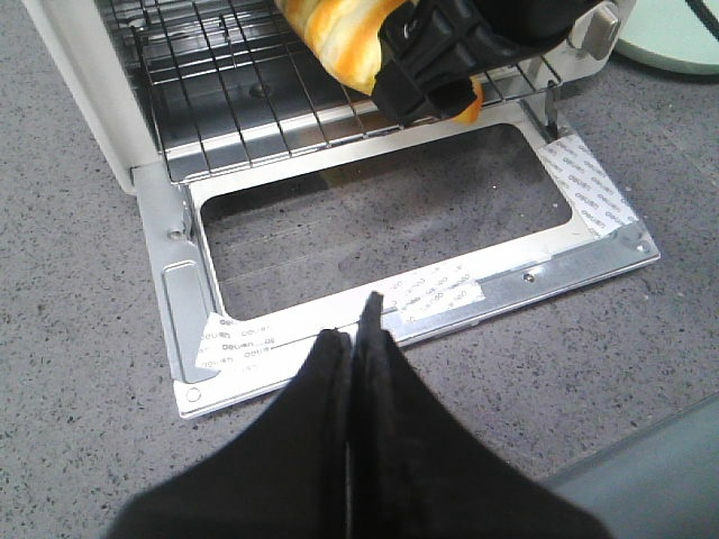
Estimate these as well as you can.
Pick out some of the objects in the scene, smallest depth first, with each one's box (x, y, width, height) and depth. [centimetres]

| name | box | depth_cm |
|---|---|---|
| white toaster oven | [25, 0, 634, 418] | 39.0 |
| light green plate | [617, 0, 102, 74] | 48.9 |

